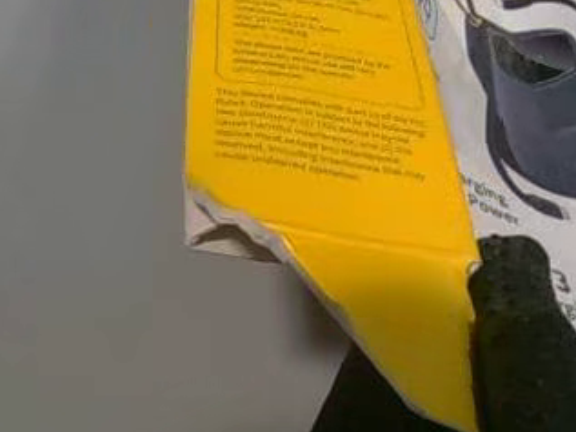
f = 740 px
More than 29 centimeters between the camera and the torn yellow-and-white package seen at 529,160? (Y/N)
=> N
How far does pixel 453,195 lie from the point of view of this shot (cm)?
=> approximately 9 centimeters
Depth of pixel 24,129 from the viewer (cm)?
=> approximately 18 centimeters
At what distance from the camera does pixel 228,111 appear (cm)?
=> approximately 9 centimeters
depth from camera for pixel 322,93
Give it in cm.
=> approximately 10 centimeters
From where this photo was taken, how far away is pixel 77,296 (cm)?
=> approximately 15 centimeters
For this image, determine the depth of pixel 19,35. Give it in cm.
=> approximately 20 centimeters
